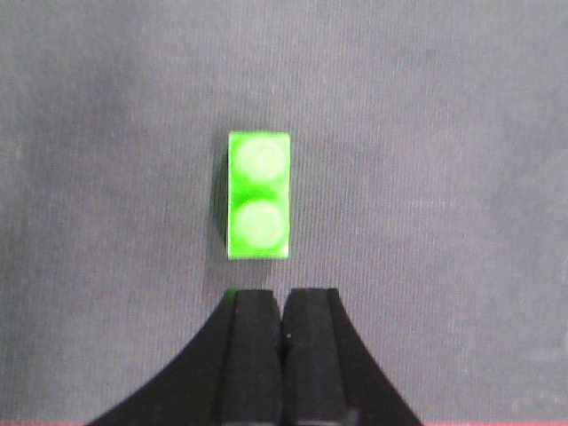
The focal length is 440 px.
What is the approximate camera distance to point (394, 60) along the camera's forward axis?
0.247 metres

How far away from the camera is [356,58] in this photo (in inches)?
9.64

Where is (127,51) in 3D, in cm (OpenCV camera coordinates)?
(-7.7, -7.6, 23.5)

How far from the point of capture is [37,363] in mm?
229

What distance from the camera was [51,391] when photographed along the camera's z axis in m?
0.229

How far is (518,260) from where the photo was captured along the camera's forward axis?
251mm

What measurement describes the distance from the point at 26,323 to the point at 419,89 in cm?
24.6

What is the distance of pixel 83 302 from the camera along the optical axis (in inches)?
9.13

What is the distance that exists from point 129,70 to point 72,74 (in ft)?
0.096

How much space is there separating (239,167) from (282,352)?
126 millimetres

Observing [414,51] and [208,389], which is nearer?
[208,389]

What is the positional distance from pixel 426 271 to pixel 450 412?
0.080 m

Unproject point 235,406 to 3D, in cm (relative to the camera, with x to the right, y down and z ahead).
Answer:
(-0.6, 3.4, 7.0)

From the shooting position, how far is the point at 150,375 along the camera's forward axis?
234mm

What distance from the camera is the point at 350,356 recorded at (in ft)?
0.273

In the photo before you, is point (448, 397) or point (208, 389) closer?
point (208, 389)

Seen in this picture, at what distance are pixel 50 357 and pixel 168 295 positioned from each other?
6.7cm

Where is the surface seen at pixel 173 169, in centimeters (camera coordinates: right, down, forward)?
(-5.3, -1.3, 23.6)

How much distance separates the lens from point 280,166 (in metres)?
0.205

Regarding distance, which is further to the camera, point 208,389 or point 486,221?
point 486,221

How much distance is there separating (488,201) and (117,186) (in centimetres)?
20.6
